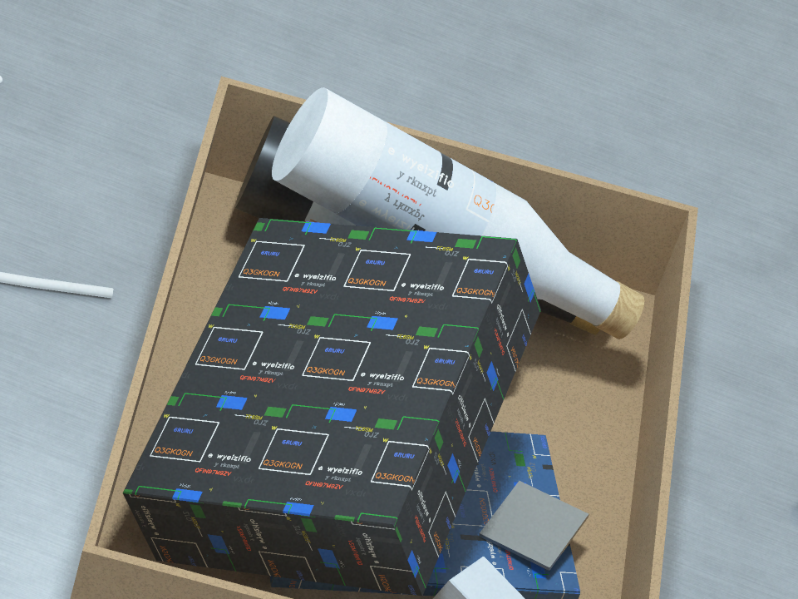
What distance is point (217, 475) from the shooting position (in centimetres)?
164.9

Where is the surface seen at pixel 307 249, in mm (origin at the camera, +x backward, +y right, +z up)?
(-1749, -51, 28)

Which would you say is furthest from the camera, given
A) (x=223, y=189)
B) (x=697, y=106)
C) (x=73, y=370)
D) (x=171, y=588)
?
(x=697, y=106)

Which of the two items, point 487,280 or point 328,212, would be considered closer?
point 487,280

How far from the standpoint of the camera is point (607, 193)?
1.91 metres

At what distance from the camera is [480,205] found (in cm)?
179.8

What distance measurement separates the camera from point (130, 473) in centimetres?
174.2

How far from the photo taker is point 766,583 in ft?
5.91

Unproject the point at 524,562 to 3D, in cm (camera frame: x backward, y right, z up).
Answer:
(-175.1, 7.0, -14.6)

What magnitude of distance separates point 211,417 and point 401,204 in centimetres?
18.6

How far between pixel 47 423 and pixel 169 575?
19.2cm

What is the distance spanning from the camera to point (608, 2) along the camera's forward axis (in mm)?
2169

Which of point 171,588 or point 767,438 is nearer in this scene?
point 171,588

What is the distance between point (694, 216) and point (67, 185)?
380mm

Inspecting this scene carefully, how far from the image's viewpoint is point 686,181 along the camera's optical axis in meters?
2.05

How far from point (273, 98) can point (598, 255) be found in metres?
0.22

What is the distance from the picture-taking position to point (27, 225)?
1.87 metres
